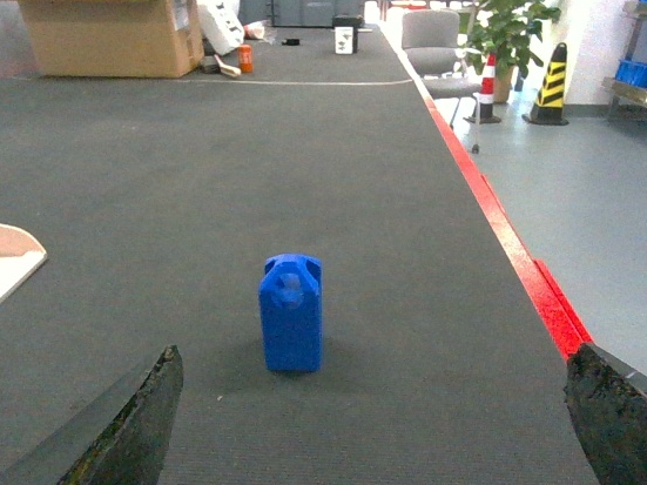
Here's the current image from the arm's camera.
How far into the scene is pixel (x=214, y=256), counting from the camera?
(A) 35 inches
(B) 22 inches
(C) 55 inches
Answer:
(B) 22 inches
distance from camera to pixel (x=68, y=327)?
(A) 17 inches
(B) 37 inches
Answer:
(A) 17 inches
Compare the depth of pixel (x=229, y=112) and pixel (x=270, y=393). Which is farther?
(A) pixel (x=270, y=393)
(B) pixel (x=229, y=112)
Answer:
(B) pixel (x=229, y=112)
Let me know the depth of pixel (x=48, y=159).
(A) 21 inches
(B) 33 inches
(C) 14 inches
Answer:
(B) 33 inches
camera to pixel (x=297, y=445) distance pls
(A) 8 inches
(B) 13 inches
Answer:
(B) 13 inches
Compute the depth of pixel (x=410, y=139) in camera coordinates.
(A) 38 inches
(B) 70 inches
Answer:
(A) 38 inches
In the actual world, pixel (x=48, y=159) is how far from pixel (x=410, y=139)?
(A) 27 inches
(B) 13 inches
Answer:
(A) 27 inches
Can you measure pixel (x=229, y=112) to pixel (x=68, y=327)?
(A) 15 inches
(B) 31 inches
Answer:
(B) 31 inches
